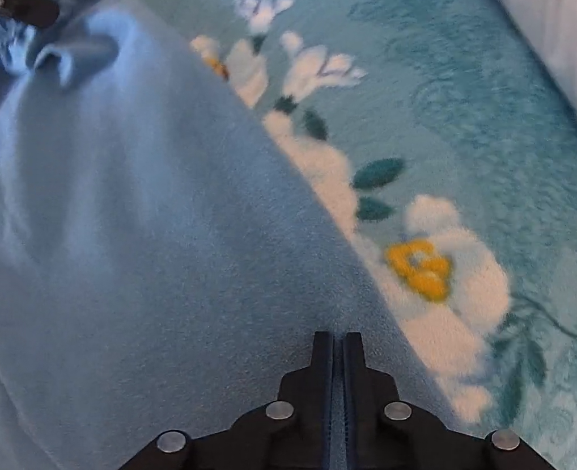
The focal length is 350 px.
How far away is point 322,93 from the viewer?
132 millimetres

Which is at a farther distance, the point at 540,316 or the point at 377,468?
the point at 540,316

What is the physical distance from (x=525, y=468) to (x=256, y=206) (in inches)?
4.45

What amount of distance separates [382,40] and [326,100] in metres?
0.041

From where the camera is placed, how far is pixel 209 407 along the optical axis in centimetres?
11.2

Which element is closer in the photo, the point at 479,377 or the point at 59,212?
the point at 479,377

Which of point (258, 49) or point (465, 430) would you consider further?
point (258, 49)

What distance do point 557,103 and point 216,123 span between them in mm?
155

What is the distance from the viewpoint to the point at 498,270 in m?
0.113

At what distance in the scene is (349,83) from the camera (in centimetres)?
13.1

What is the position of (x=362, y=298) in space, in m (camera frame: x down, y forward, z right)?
(0.022, 0.115, 0.025)

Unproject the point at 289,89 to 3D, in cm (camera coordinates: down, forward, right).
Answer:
(-5.9, 13.4, -0.1)

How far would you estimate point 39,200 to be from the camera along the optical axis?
0.448 ft

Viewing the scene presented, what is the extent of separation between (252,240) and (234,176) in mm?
25

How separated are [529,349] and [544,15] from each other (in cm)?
14.7

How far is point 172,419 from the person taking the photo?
0.112 m

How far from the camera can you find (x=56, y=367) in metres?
0.119

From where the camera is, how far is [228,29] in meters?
0.143

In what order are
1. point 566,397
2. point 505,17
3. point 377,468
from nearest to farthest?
1. point 377,468
2. point 566,397
3. point 505,17

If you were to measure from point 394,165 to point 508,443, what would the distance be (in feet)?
0.329

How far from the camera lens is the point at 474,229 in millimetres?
117

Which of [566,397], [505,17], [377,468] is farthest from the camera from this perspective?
[505,17]

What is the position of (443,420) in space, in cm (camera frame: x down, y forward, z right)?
(7.0, 10.7, 5.6)
